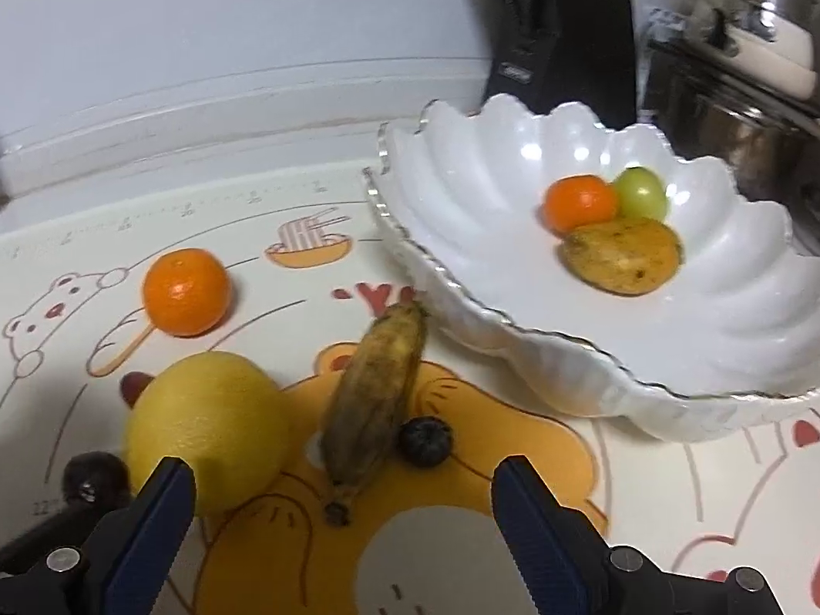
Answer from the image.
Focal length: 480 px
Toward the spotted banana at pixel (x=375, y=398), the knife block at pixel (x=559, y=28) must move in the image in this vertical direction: down.
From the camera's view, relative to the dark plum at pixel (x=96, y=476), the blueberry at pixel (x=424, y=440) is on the right.
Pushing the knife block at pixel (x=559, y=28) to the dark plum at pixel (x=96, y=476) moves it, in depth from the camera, closer
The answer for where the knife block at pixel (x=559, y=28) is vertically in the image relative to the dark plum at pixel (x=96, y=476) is up.
